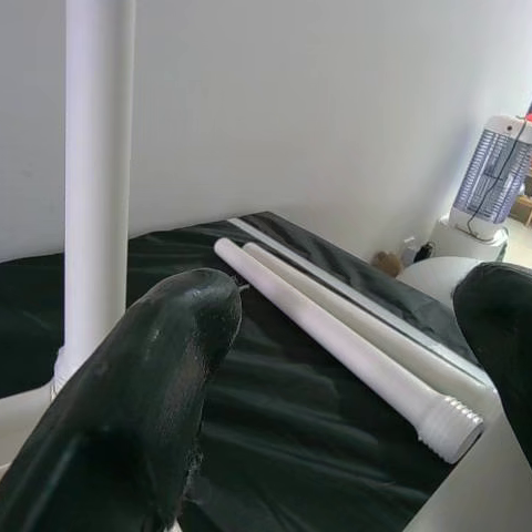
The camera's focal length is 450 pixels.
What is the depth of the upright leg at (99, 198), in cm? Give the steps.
Physical size ~ 3.6 cm
Edges: (65, 197), (127, 200)
Size in pixels = sqrt((127 - 65)**2 + (200 - 197)**2) = 62 px
Depth = focal length * physical size / size in pixels = 450 * 3.6 / 62 = 26.1 cm
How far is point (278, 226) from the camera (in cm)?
73.8
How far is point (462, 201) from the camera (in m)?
1.339
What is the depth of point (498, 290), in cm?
8.3
